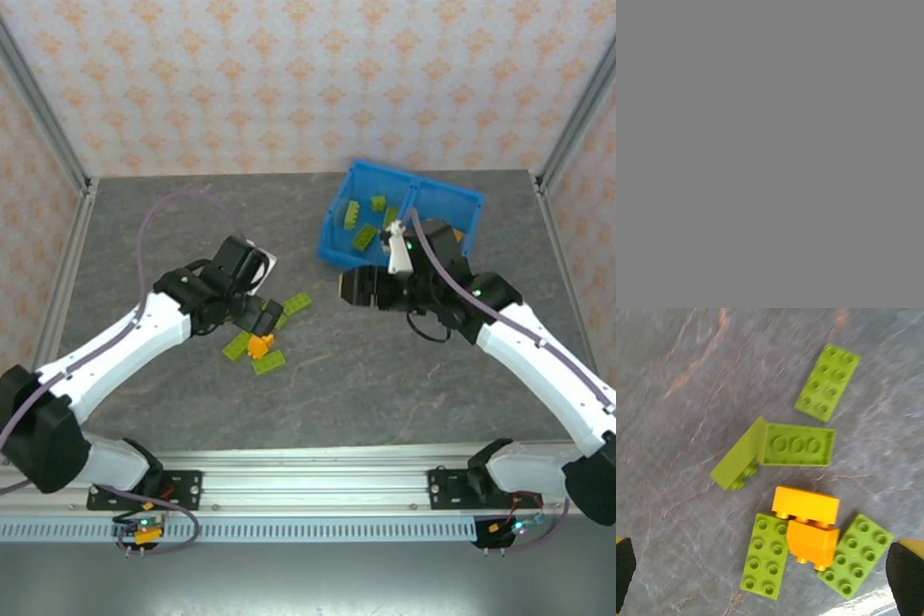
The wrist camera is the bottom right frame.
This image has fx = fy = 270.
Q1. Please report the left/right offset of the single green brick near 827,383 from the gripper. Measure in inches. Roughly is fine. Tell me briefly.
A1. Should be 2 in right.

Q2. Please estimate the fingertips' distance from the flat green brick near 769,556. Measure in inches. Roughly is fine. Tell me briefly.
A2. About 5 in straight-line.

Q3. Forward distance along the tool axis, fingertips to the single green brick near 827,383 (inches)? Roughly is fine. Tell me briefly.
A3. 7 in.

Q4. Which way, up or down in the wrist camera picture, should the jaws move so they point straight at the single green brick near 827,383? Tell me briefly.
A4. Up, in its own frame.

